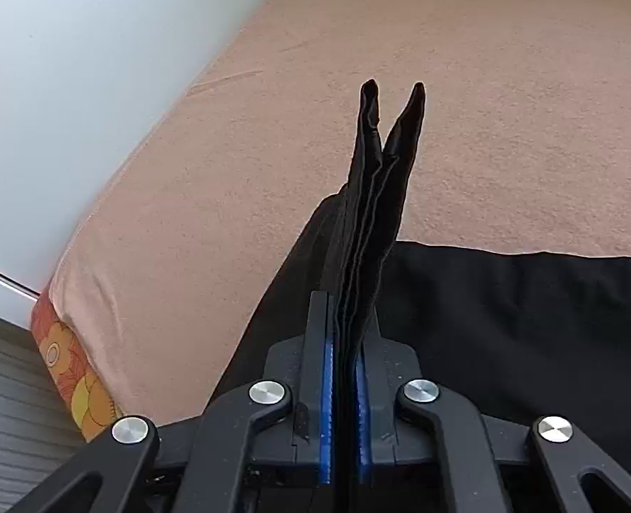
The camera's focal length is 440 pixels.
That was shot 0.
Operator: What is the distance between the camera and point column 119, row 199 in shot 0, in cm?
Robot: 39.2 centimeters.
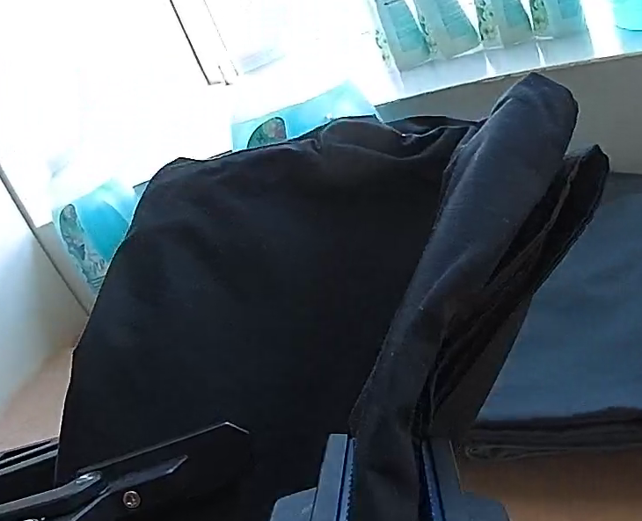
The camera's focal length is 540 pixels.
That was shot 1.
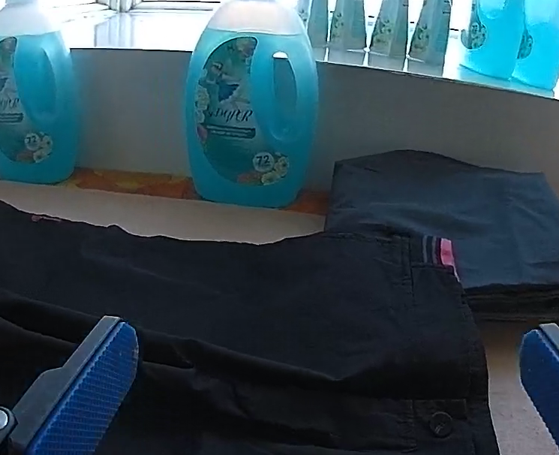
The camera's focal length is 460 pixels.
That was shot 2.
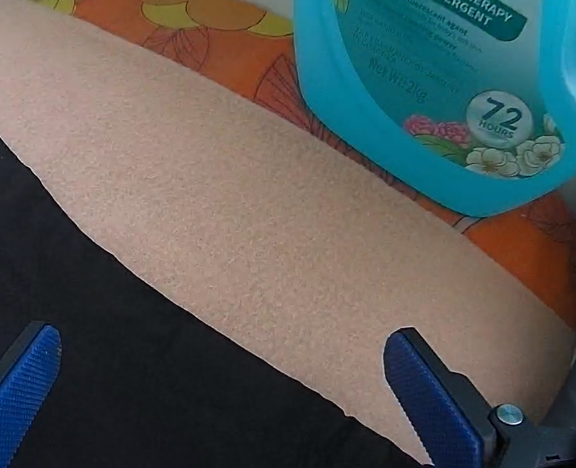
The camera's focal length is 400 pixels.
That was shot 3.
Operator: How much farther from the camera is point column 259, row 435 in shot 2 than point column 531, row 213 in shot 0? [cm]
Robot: 5.6 centimeters.
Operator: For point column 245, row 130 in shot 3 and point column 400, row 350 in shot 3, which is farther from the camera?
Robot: Point column 245, row 130 in shot 3.
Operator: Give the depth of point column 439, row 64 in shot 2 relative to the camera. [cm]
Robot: 66.1 centimeters.
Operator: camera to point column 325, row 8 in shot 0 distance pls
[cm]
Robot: 39.6 centimeters.
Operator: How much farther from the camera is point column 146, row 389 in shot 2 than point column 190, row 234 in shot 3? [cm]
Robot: 14.2 centimeters.
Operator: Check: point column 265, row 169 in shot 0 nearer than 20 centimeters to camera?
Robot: No.
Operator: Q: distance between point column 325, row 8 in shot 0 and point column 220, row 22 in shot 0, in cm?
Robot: 12.0 centimeters.
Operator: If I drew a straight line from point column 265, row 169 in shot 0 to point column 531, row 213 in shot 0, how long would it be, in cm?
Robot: 19.3 centimeters.
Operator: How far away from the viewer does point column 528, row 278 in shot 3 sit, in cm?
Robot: 17.1 centimeters.
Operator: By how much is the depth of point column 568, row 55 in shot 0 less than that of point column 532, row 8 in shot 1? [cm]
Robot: 26.6 centimeters.
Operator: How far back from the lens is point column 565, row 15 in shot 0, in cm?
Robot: 26.7 centimeters.
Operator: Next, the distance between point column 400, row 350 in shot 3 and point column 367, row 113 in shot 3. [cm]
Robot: 10.0 centimeters.
